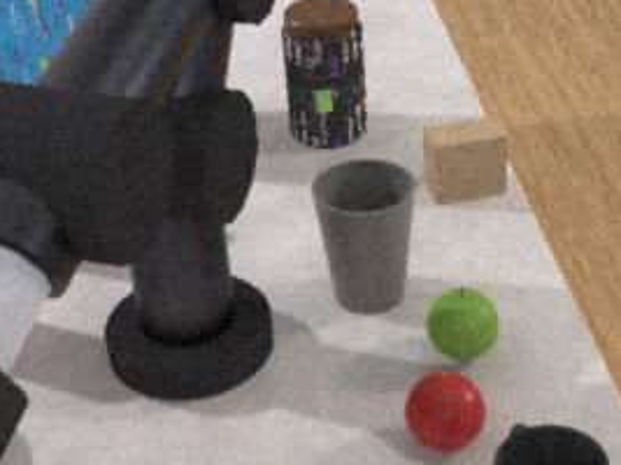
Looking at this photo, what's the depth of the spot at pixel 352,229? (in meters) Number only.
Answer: 1.16
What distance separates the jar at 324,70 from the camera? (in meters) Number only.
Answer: 1.40
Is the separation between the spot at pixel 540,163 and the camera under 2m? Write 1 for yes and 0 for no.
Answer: 0
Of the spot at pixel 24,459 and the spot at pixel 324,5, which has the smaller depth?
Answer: spot at pixel 24,459
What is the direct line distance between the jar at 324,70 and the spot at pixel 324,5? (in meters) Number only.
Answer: 0.07
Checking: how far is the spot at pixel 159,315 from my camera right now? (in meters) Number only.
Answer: 1.13
